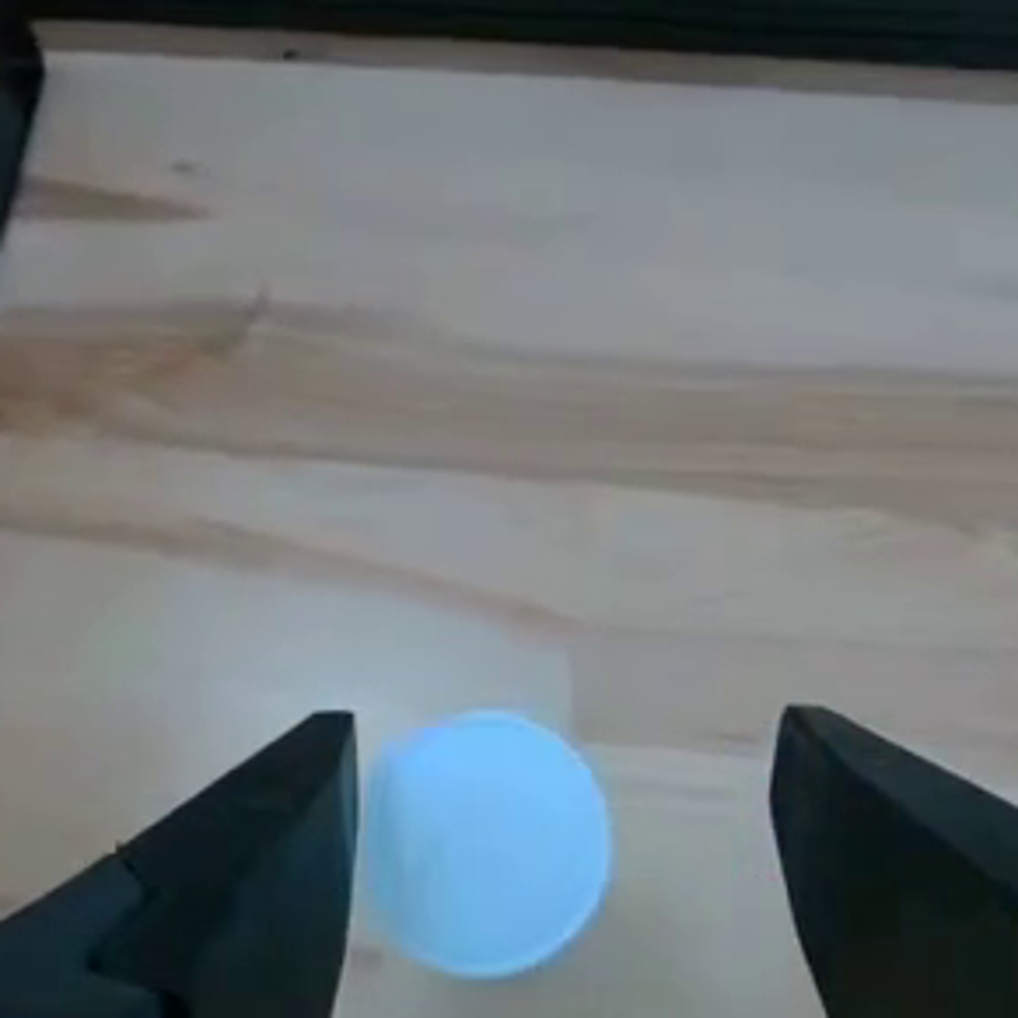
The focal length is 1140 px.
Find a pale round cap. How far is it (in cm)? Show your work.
Position in the image: (488, 844)
Endpoints: (488, 711), (488, 977)
Size in the image = 977 − 711 = 266 px
True size ≈ 2.6 cm
Distance from the camera = focal length × true size / size in the image = 1140 × 2.6 / 266 = 11.1 cm
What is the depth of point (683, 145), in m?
0.217
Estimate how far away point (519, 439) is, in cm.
19.7
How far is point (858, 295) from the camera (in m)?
0.203
